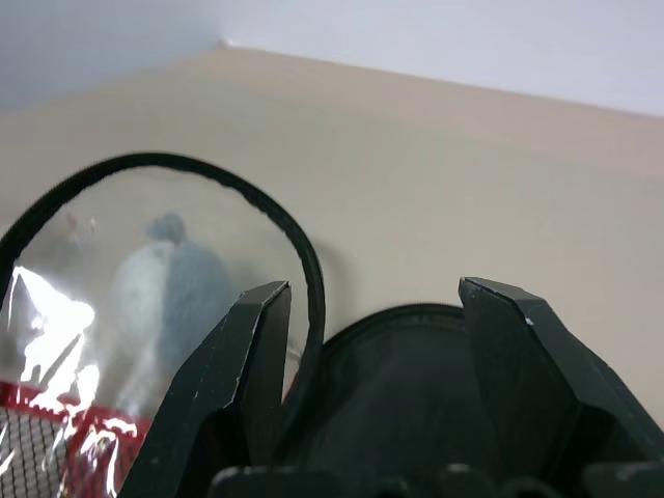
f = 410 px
Q: Work out how far the surface at (x=283, y=302) is from the camera's viewpoint. (in cm)
A: 9.1
Q: How far into the scene is the surface at (x=241, y=300), counting from the camera (cm)?
A: 8.3
Q: Please identify which of the surface at (x=477, y=298) and the surface at (x=568, y=363) is nearest the camera.
A: surface at (x=568, y=363)
Q: Tell me the distance from the viewpoint to the surface at (x=250, y=362). (in cm)
A: 6.7
Q: what's the real distance the surface at (x=268, y=314) to the surface at (x=241, y=300)
(in cm)
A: 0.8
Q: Work out how far the surface at (x=278, y=312) is from the camera's viewpoint. (in cm)
A: 8.5
Q: What's the z-distance of the surface at (x=268, y=314) from the camera (cm)?
A: 7.8
Q: Distance between the surface at (x=278, y=312) and the surface at (x=568, y=363) please
(in cm)
A: 5.3
